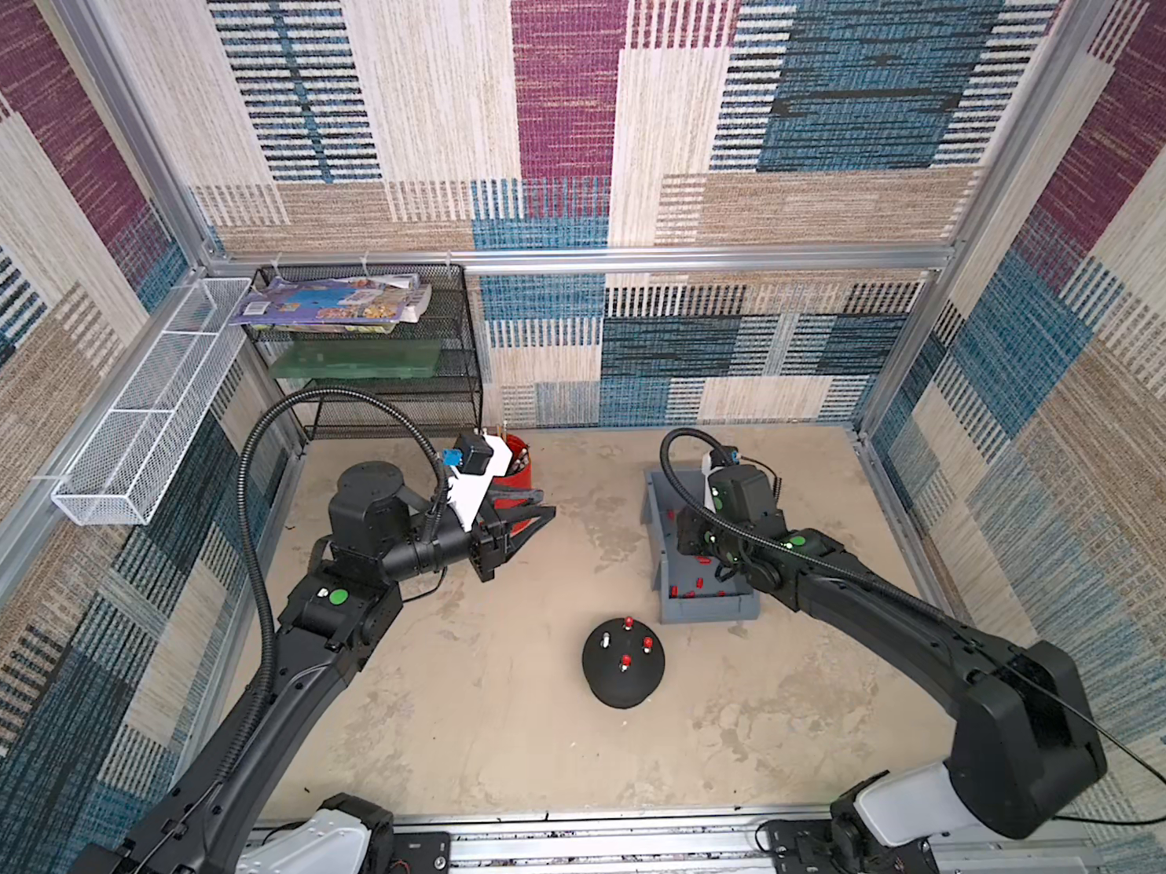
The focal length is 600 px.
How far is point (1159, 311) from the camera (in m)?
0.652
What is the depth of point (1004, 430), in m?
0.890
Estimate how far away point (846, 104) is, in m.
0.804
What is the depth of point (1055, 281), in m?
0.788
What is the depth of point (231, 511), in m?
1.033
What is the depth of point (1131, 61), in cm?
68.3
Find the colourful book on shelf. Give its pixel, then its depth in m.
(365, 303), 0.836 m
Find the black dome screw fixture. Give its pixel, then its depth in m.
(625, 659), 0.791 m
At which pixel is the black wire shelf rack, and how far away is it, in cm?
(407, 382), 117.7 cm
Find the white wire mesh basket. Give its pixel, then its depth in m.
(119, 471), 0.718 m
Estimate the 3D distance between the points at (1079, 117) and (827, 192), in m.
0.291
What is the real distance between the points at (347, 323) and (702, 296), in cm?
59.9
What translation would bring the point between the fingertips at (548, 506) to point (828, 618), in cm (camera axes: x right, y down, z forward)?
27.5, 10.8, -7.3
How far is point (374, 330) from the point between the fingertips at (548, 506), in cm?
36.4
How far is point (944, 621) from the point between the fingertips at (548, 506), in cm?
38.2
